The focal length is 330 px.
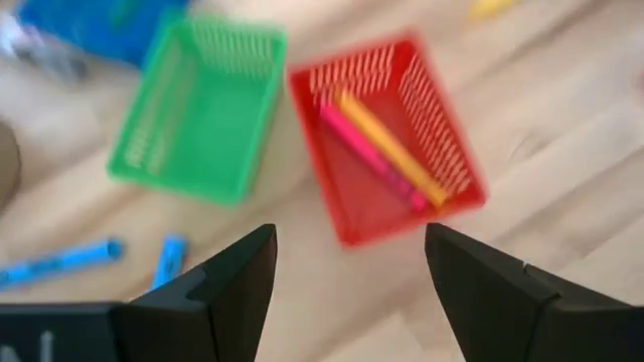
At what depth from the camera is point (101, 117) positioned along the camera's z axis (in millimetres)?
328

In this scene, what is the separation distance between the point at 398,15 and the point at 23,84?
401mm

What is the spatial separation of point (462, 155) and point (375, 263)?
0.375 feet

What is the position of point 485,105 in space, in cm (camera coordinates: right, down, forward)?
(15.3, -7.5, 30.9)

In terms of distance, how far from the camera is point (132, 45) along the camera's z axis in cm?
30.5

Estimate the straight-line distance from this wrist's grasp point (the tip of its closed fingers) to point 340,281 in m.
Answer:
0.182

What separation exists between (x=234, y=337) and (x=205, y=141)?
0.897ft

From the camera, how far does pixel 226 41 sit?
29.3 cm

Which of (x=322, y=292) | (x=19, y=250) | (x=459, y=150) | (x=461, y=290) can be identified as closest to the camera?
(x=461, y=290)

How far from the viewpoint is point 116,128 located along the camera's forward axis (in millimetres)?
324

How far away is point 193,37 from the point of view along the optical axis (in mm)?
298

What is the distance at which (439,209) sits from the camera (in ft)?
0.844

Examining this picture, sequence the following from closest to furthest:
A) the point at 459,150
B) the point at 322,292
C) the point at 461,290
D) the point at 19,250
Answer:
1. the point at 461,290
2. the point at 459,150
3. the point at 322,292
4. the point at 19,250

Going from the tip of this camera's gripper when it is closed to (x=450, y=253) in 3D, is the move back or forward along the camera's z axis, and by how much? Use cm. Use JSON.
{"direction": "back", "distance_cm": 2.0}

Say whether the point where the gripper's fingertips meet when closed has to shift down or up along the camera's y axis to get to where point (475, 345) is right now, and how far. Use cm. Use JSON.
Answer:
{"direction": "down", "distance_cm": 2.1}

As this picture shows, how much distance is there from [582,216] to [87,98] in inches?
19.22

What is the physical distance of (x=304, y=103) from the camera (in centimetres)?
28.2

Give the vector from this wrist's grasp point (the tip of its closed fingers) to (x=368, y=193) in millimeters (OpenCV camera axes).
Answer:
(30, -10, 184)

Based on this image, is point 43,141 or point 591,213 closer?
point 591,213

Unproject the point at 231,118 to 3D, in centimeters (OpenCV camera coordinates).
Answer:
(-9.1, -6.4, 31.9)

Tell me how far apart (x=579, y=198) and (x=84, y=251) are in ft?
1.439

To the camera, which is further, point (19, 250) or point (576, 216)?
point (19, 250)

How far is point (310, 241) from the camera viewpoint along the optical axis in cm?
28.8

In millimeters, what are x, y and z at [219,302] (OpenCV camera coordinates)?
(-20, 23, 62)

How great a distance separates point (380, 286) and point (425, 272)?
4.0 centimetres

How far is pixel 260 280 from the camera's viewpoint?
85 mm

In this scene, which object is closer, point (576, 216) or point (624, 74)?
point (576, 216)
